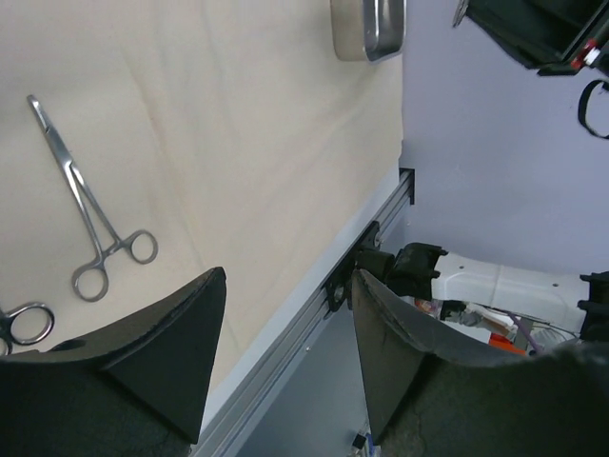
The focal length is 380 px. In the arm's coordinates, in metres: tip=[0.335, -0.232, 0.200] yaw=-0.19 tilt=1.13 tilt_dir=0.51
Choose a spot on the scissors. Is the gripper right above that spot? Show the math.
Scissors: pixel (74, 180)
Spot straight below the gripper: (63, 219)
Gap right in the picture ≈ 0.009 m
Gap up in the picture ≈ 0.025 m
Picture right, in the arm's axes = (cos(yaw), sin(yaw)) = (cos(-0.19), sin(-0.19)) = (0.982, -0.189)
Picture up, in the arm's axes = (-sin(yaw), cos(yaw)) = (0.189, 0.982)
Move = gap right × picture right + gap up × picture up = 0.009 × (0.982, -0.189) + 0.025 × (0.189, 0.982) = (0.014, 0.023) m
Target = tip + move = (0.335, -0.232) + (0.014, 0.023) = (0.349, -0.209) m
Length of the move = √(0.014² + 0.023²) = 0.027 m
Lined up (within 0.02 m)? 0.027 ≥ 0.02, so no
